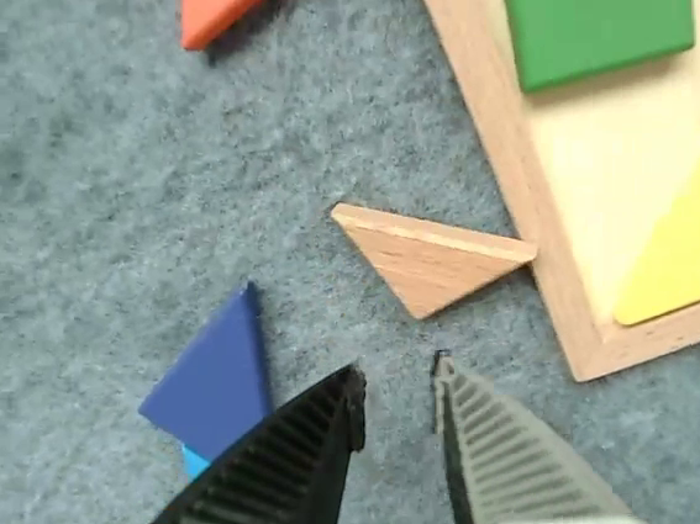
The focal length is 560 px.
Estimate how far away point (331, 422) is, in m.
0.11
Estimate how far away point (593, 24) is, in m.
0.11
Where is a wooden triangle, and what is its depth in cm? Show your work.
Pixel: (432, 259)
Edge pixels: (416, 317), (436, 222)
Apparent size = sqrt((436 - 416)^2 + (317 - 222)^2) = 97 px
Actual size ≈ 2.5 cm
Depth = focal length * actual size / apparent size = 560 * 2.5 / 97 = 14.4 cm
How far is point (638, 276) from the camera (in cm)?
13.7
